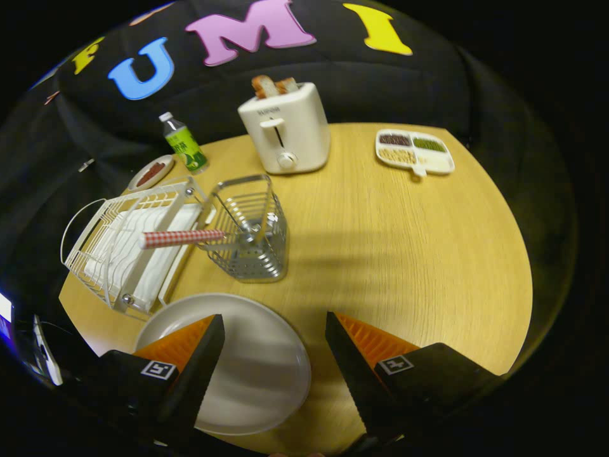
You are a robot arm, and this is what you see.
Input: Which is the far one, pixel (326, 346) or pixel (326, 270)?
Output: Pixel (326, 270).
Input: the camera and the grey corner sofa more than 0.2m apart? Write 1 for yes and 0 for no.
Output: No grey corner sofa visible.
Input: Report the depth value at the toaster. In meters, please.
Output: 0.29m.
